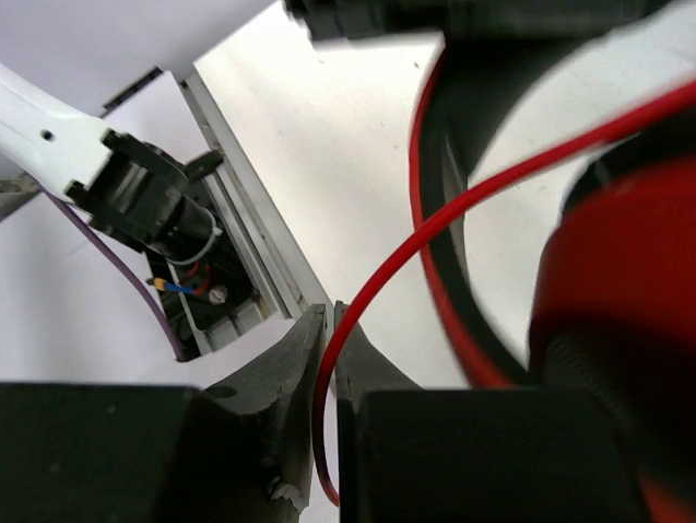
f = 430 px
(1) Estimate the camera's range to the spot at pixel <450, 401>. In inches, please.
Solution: 1.3 inches
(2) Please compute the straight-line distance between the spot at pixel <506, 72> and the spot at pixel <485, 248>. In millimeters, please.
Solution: 256 millimeters
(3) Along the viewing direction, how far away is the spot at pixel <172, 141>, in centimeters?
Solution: 53.8 centimeters
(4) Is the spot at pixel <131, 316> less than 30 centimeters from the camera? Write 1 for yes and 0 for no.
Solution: 0
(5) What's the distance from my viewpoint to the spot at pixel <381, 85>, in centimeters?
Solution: 46.0 centimeters
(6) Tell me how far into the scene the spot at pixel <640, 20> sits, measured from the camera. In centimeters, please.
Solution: 13.2 centimeters
